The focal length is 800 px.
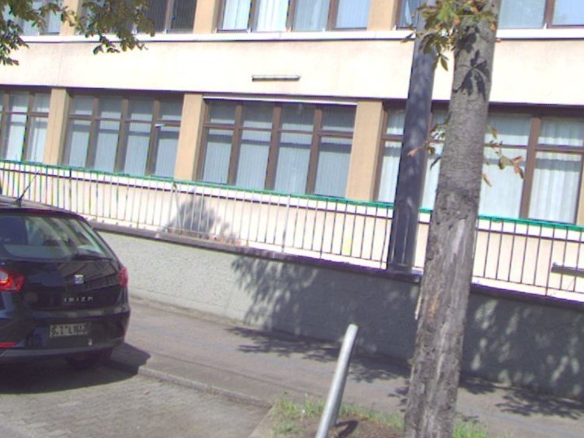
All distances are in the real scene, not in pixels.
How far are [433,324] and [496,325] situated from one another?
13.5 feet

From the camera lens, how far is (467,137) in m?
4.63

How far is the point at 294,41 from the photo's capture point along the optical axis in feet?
70.3

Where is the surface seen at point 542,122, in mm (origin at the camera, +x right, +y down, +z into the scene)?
(5657, -2103, 17884)

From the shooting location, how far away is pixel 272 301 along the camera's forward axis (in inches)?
401

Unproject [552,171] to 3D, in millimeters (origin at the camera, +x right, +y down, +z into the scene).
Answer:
(5892, -1034, 17871)

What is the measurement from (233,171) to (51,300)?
16442 mm

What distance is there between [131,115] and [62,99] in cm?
279

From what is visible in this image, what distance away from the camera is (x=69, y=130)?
2669 cm

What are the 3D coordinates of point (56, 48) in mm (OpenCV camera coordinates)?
(-7670, -5379, 26808)

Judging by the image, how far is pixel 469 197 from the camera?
4.64 m

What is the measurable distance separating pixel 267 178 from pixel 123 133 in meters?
5.82

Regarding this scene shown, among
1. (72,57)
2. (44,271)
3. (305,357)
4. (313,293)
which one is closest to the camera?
(44,271)

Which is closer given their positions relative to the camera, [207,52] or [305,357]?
[305,357]

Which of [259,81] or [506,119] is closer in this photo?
[506,119]

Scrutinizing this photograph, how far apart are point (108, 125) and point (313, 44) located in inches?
323

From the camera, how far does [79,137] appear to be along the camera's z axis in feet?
87.6

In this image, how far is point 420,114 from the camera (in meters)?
10.1

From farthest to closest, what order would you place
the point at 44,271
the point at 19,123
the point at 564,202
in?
the point at 19,123 → the point at 564,202 → the point at 44,271

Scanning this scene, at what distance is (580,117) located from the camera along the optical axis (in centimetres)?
1729

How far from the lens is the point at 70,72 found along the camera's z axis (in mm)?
26344

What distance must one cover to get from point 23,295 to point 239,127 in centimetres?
1662

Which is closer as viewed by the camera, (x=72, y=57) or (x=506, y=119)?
(x=506, y=119)
